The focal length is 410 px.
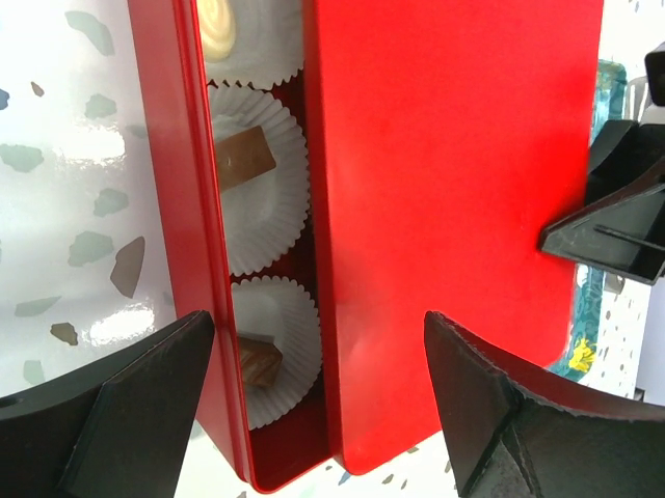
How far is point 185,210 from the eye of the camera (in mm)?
145

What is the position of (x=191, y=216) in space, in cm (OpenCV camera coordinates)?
(-5.1, -1.2, 14.0)

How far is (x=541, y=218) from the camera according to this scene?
0.24m

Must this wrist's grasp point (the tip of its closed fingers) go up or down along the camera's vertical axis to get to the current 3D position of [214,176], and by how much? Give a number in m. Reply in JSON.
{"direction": "up", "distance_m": 0.048}

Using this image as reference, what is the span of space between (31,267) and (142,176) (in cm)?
5.5

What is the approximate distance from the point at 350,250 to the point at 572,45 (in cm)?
18.1

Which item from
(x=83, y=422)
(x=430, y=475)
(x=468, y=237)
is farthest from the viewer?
(x=430, y=475)

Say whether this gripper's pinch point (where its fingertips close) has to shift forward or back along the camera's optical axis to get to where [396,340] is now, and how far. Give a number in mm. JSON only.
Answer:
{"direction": "forward", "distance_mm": 37}

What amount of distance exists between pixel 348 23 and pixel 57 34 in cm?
10.9

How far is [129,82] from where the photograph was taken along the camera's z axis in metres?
0.17

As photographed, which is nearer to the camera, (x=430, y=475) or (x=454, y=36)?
(x=454, y=36)

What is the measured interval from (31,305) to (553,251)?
26.1 centimetres

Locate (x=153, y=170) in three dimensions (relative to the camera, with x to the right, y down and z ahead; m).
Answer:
(-0.082, -0.036, 0.177)

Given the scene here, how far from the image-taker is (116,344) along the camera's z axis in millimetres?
181

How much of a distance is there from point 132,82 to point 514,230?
0.662 feet

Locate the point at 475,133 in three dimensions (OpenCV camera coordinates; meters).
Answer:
(0.066, -0.057, 0.194)

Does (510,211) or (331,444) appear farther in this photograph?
(510,211)

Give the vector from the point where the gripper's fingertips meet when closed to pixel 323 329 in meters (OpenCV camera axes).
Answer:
(0.002, 0.008, 0.022)

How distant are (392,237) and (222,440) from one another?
0.11 meters

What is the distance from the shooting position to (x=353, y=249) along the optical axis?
0.16m

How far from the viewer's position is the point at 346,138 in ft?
0.49

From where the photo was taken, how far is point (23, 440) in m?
0.06

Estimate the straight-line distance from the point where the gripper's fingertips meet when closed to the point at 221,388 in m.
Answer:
0.05

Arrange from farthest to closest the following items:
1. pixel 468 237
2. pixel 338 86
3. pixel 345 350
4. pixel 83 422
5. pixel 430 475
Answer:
1. pixel 430 475
2. pixel 468 237
3. pixel 345 350
4. pixel 338 86
5. pixel 83 422

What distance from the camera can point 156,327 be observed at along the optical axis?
0.19 m

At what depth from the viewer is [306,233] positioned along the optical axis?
0.22 metres
